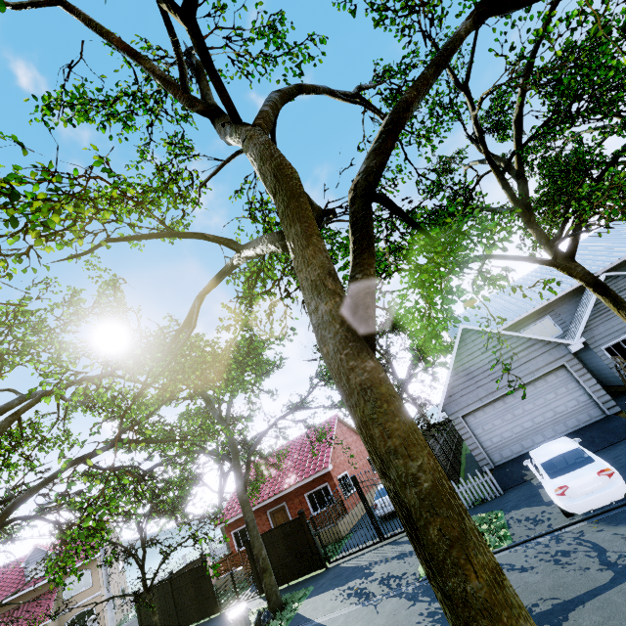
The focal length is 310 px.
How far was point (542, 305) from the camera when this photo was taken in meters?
20.9

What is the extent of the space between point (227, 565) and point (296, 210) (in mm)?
25780

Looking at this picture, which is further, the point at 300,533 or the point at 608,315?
the point at 608,315

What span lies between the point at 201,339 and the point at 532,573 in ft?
35.3

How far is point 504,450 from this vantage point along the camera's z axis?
14.3 m

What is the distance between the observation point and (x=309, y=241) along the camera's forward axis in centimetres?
311

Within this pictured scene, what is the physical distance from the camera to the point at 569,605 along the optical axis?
5.81 metres

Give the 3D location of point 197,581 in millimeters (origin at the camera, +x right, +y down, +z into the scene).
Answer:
(-6492, 15039, 17531)

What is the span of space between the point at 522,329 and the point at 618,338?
16.7 feet

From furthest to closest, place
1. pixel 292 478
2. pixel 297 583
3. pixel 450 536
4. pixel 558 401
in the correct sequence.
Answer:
pixel 292 478, pixel 297 583, pixel 558 401, pixel 450 536

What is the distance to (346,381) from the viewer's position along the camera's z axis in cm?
259

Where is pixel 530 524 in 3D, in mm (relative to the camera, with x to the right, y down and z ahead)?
(6459, 6285, 9289)

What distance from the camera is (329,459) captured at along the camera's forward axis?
21.3m

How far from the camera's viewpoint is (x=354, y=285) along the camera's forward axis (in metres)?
3.02

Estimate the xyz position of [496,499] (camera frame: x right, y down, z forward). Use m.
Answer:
(7.20, 7.31, 12.28)

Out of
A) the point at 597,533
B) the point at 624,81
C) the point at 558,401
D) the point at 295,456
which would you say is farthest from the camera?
the point at 295,456

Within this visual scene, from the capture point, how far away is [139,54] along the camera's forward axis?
576 cm

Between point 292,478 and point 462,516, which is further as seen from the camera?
point 292,478

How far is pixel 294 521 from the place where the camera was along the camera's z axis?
15.8 m

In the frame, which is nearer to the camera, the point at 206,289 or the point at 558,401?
the point at 206,289

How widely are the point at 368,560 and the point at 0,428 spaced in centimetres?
1400

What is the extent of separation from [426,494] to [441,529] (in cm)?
22

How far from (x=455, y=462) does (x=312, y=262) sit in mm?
22114
